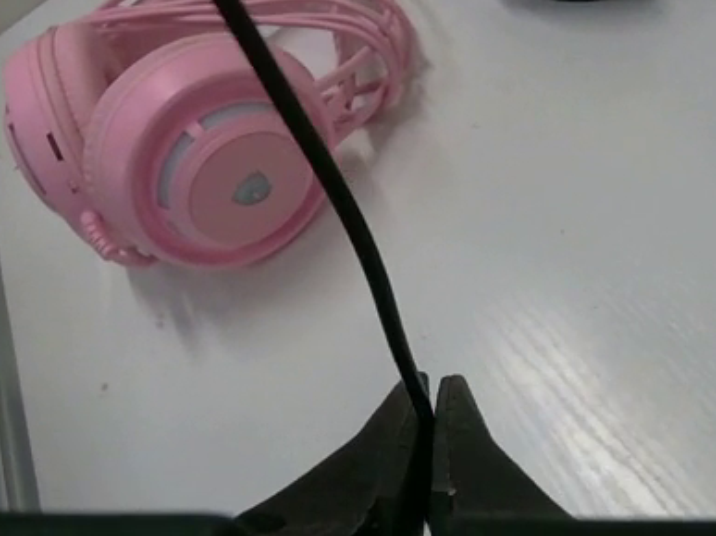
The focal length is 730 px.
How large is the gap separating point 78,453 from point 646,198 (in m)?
0.275

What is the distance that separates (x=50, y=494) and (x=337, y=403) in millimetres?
145

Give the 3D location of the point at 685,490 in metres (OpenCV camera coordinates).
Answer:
(0.103, 0.070, 0.214)

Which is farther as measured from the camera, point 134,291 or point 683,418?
point 134,291

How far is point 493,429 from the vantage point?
257 millimetres

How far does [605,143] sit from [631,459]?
137mm

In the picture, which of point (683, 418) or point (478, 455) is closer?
point (478, 455)

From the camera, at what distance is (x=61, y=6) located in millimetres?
613

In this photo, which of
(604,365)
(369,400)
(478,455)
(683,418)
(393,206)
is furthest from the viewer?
(393,206)

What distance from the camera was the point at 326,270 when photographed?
336mm

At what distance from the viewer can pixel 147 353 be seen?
0.362 metres

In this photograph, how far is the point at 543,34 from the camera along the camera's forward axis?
351mm

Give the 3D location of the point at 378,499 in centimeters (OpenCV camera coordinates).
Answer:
(0.2, 2.6, 8.2)

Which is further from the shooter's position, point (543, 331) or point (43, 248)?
point (43, 248)

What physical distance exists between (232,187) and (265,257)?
62 millimetres

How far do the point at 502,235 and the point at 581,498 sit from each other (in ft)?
0.377

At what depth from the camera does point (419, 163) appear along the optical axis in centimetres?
34.4

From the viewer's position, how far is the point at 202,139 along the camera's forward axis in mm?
287

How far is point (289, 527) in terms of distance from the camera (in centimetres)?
7.2

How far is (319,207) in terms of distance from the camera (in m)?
0.358

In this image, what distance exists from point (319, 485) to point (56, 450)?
306 mm

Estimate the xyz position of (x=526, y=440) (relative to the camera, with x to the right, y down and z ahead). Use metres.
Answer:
(0.059, 0.061, 0.248)

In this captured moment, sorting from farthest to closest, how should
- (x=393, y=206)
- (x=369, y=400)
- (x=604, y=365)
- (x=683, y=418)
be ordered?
(x=393, y=206)
(x=369, y=400)
(x=604, y=365)
(x=683, y=418)
